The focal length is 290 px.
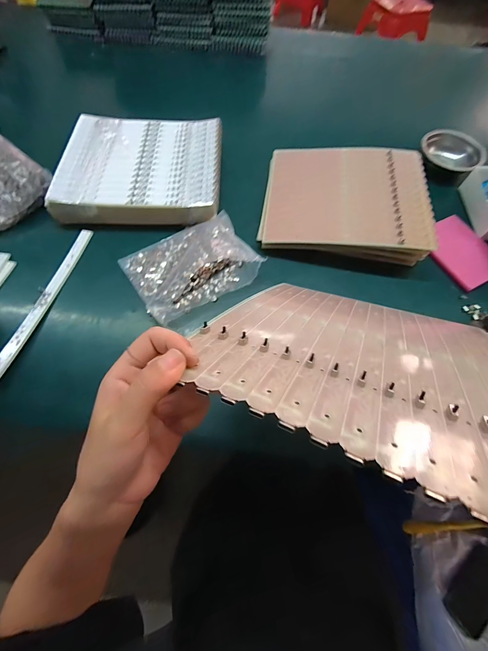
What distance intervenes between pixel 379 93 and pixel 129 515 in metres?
1.75

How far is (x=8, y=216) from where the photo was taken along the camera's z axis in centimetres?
51.2

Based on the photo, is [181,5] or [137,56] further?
[137,56]

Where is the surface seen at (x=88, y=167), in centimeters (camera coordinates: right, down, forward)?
(-28.7, -29.2, 52.4)

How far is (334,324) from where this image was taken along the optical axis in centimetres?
27.1

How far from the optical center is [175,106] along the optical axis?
3.207ft

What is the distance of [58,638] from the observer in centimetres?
27.4

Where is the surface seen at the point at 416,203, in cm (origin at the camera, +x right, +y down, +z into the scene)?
(31.6, -22.3, 51.7)

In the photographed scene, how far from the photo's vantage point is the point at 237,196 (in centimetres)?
124.7

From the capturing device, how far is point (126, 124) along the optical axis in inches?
23.35

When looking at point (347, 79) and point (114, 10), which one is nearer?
point (114, 10)

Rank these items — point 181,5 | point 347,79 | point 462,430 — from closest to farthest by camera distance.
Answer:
point 462,430 < point 181,5 < point 347,79

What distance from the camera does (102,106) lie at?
96.1 centimetres

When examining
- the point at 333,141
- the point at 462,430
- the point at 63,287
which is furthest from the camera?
the point at 333,141

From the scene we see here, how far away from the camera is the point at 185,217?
20.32 inches

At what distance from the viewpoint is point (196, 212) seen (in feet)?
1.66

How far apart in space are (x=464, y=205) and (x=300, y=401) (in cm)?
68.9

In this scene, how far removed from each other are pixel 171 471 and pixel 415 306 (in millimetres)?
767

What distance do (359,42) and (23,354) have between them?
1.61 metres

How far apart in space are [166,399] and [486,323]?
1.756 feet

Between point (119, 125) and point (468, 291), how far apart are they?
0.75 metres

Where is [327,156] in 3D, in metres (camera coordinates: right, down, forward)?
(0.168, -0.338, 0.563)

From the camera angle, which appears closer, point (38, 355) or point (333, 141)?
point (38, 355)
